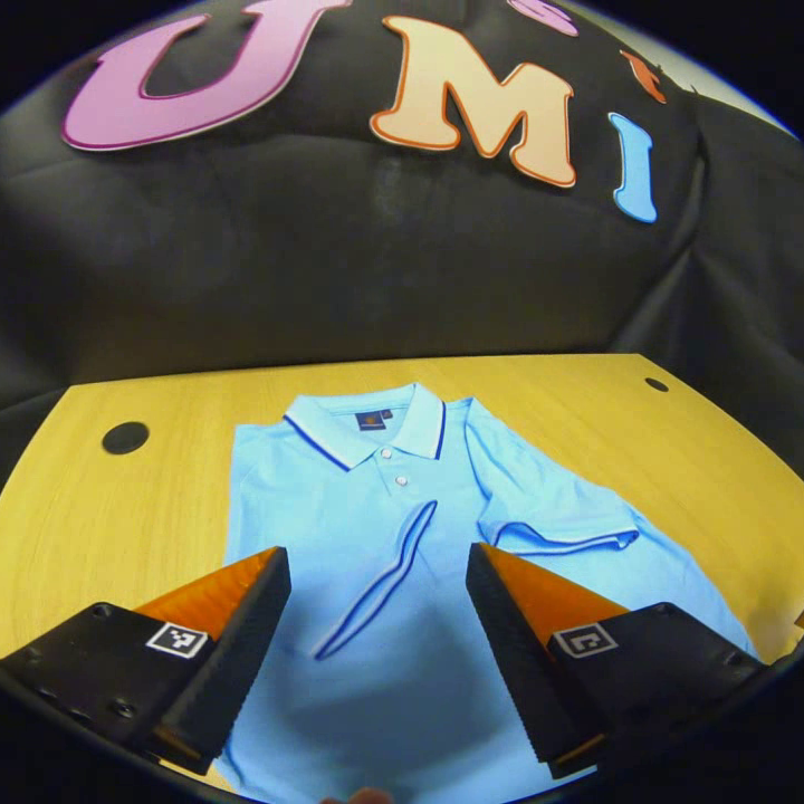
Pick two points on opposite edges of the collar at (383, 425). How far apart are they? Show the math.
Actual size ≈ 13.5 cm
Edge pixels: (301, 435), (444, 419)
Apparent size = sqrt((444 - 301)^2 + (435 - 419)^2) = 144 px
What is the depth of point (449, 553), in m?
0.213
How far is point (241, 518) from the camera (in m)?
0.224
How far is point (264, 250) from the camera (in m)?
0.332
